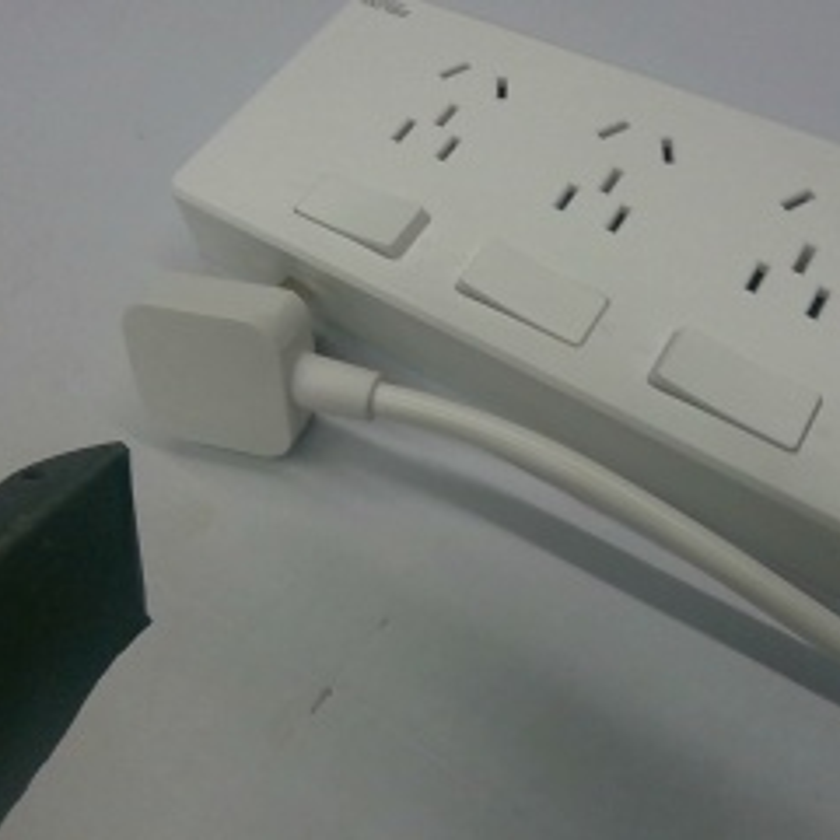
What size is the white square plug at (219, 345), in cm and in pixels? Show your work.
Physical size ≈ 3.7 cm
Edges: (203, 442), (230, 280)
Apparent size = √((230 − 203)² + (442 − 280)²) = 164 px
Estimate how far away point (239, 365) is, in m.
0.153
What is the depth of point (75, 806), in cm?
14.4
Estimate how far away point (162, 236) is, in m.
0.206
